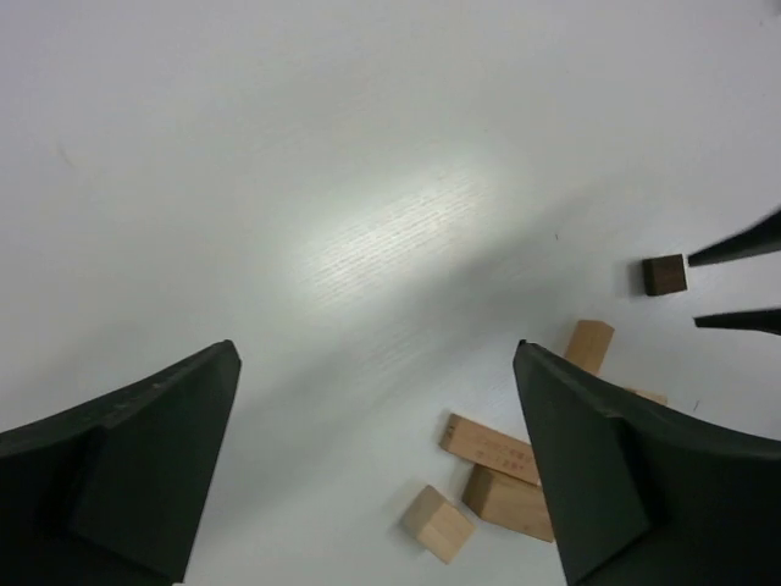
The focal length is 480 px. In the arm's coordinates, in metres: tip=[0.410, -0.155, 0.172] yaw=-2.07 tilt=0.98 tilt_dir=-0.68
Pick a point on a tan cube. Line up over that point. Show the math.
Tan cube: at (438, 523)
Spot straight below the gripper: (318, 343)
Error right in the picture: about 0.072 m
Error up in the picture: about -0.112 m
Picture right, in the arm's axes = (cos(yaw), sin(yaw)) = (cos(-2.07), sin(-2.07)) = (-0.479, -0.878)
Picture up, in the arm's axes = (-sin(yaw), cos(yaw)) = (0.878, -0.479)
Move = error right * picture right + error up * picture up = 0.072 * (-0.479, -0.878) + (-0.112) * (0.878, -0.479) = (-0.133, -0.010) m
New position = tip + move = (0.410, -0.155) + (-0.133, -0.010) = (0.277, -0.165) m
Length of the move = sqrt((-0.133)^2 + (-0.010)^2) = 0.133 m
Lined up already (within 0.02 m)? 0.133 >= 0.02, so no
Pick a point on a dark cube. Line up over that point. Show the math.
Dark cube: at (664, 275)
Spot straight below the gripper: (318, 343)
Error right in the picture: about 0.263 m
Error up in the picture: about 0.048 m
Picture right, in the arm's axes = (cos(yaw), sin(yaw)) = (cos(-2.07), sin(-2.07)) = (-0.479, -0.878)
Picture up, in the arm's axes = (-sin(yaw), cos(yaw)) = (0.878, -0.479)
Move = error right * picture right + error up * picture up = 0.263 * (-0.479, -0.878) + 0.048 * (0.878, -0.479) = (-0.084, -0.254) m
New position = tip + move = (0.410, -0.155) + (-0.084, -0.254) = (0.326, -0.409) m
Length of the move = sqrt((-0.084)^2 + (-0.254)^2) = 0.268 m
Lined up already (within 0.02 m)? 0.268 >= 0.02, so no
